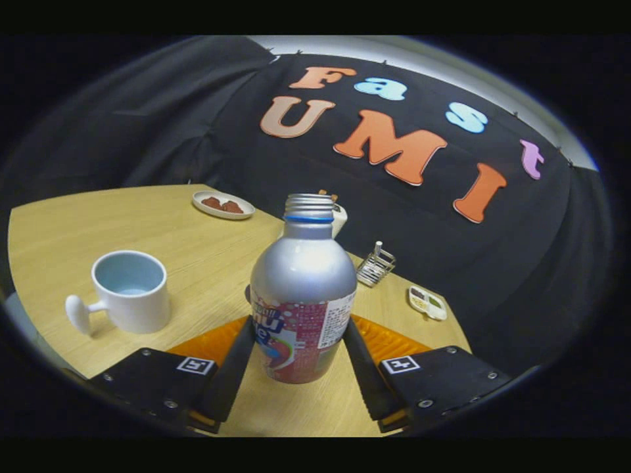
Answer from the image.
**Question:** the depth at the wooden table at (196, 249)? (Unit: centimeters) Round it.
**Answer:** It's 40 cm away.

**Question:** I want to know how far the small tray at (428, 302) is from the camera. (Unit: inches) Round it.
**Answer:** Close to 21 in.

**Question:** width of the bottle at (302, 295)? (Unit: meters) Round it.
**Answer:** 0.06 m wide.

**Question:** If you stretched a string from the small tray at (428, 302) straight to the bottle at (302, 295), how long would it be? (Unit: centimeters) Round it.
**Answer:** Roughly 63 cm in a straight line.

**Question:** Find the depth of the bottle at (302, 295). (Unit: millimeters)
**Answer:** About 105 mm from the camera.

